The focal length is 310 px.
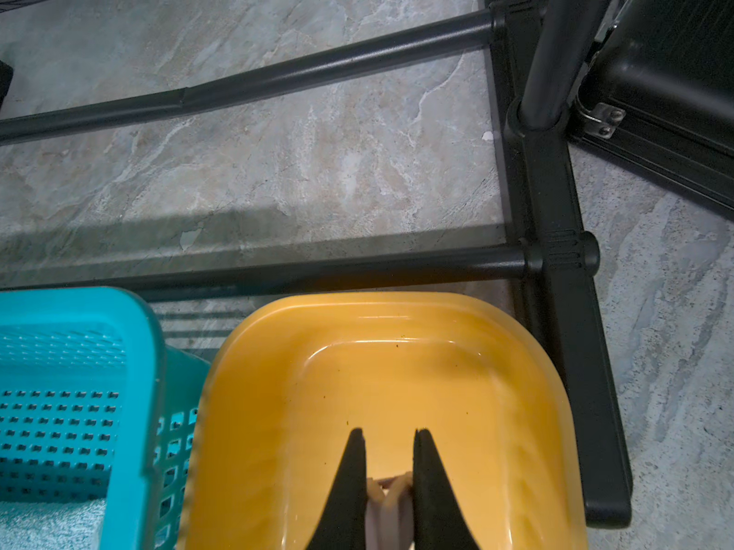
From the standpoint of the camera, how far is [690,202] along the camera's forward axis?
0.18 m

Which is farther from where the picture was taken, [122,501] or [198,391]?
[198,391]

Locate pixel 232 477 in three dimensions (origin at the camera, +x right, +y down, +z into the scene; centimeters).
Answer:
(-6.6, 9.4, 15.8)

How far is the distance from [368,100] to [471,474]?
0.26m

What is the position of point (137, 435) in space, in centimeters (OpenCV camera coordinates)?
(-8.0, 5.3, 11.5)

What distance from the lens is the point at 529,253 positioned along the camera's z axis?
0.530ft

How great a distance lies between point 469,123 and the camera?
22.5 centimetres

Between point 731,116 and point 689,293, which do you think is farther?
point 689,293

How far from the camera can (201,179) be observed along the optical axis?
27.4 cm

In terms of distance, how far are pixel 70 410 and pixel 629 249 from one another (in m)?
0.39

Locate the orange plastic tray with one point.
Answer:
(462,314)

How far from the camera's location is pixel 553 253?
0.16 m

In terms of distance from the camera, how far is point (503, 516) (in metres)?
0.17

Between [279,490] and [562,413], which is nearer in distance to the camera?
[562,413]

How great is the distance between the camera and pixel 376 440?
7.36 inches

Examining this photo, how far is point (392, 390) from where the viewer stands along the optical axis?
191 mm

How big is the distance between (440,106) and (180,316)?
24.7cm

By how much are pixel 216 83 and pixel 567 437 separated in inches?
13.50
